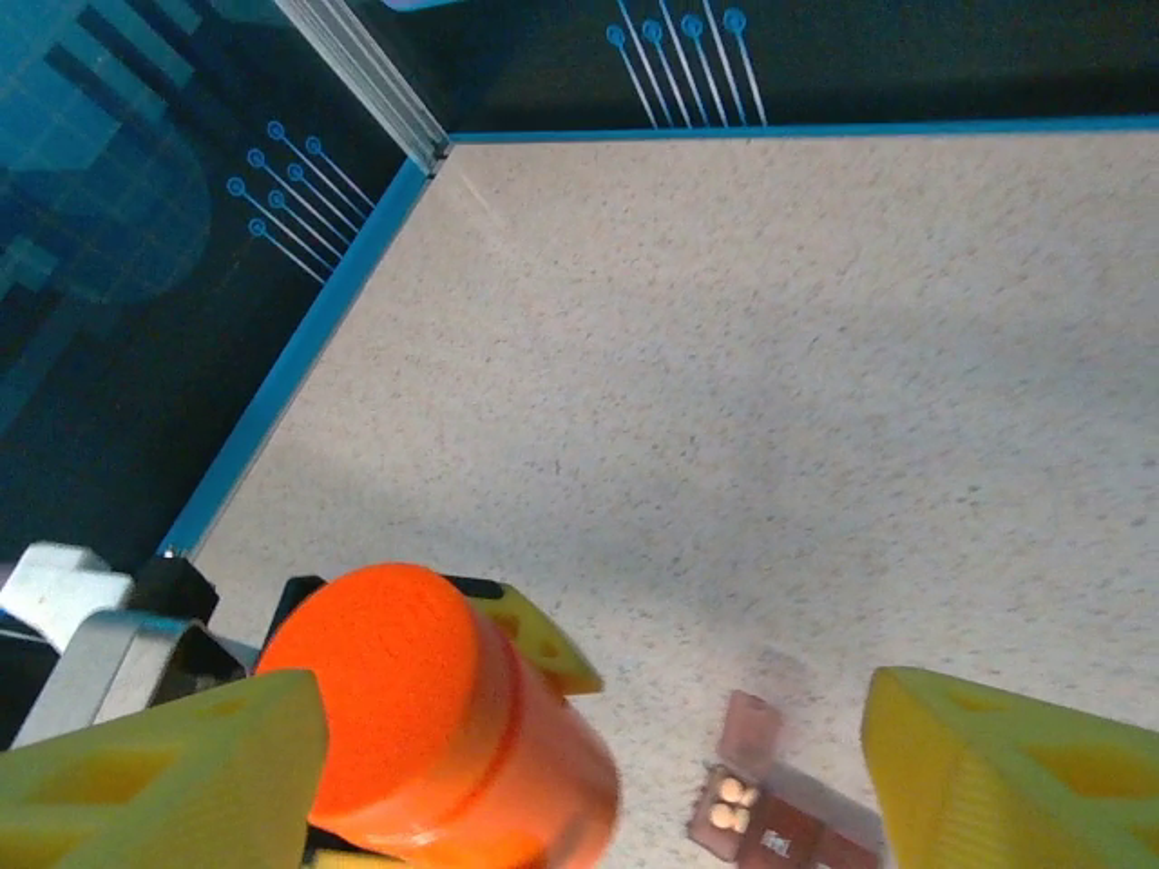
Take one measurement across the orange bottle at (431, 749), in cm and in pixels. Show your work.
Actual span ≈ 4.6 cm
Edges: (341, 835), (524, 662)
Span in pixels = √((524 − 341)² + (835 − 662)²) = 252 px
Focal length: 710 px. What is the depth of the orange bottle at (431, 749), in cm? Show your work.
Depth = focal length × actual span ÷ span in pixels = 710 × 4.6 ÷ 252 = 13.0 cm
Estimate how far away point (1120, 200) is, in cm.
41.6
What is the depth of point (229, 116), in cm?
68.2
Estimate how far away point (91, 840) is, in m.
0.055
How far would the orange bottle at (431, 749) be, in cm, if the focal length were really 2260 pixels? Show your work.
Depth = focal length × actual span ÷ span in pixels = 2260 × 4.6 ÷ 252 = 41.3 cm
